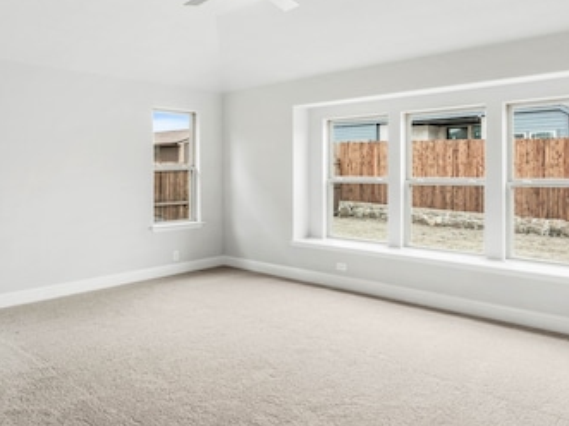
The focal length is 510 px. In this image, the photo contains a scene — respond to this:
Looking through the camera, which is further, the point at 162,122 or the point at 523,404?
the point at 162,122

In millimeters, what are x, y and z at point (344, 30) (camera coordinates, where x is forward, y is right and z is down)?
(4886, 573, -1778)

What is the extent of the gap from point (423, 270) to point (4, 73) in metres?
4.52

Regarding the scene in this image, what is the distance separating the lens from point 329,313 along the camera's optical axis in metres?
4.91

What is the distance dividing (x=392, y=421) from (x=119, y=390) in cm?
162

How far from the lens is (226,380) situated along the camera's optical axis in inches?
133

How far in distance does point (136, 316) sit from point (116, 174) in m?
1.83

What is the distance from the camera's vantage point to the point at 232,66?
6.11m

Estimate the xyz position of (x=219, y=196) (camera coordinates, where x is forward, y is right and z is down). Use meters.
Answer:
(7.00, -0.91, -0.24)

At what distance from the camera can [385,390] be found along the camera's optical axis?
10.7ft

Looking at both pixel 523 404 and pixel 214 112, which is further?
pixel 214 112

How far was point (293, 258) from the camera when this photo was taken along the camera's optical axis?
6350 millimetres

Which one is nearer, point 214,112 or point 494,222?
point 494,222

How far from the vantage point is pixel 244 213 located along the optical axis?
6821 mm

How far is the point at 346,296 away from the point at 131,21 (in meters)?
3.54

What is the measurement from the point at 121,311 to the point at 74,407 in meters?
1.92

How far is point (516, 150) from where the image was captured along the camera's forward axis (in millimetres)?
4932

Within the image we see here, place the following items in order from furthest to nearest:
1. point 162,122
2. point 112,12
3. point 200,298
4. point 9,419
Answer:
point 162,122 → point 200,298 → point 112,12 → point 9,419

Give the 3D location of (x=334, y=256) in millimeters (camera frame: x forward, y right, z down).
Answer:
(5955, 554, 482)

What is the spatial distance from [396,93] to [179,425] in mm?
3829

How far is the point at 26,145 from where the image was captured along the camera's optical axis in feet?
16.3

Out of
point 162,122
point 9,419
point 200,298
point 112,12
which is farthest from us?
point 162,122

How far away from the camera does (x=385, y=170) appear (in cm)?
586
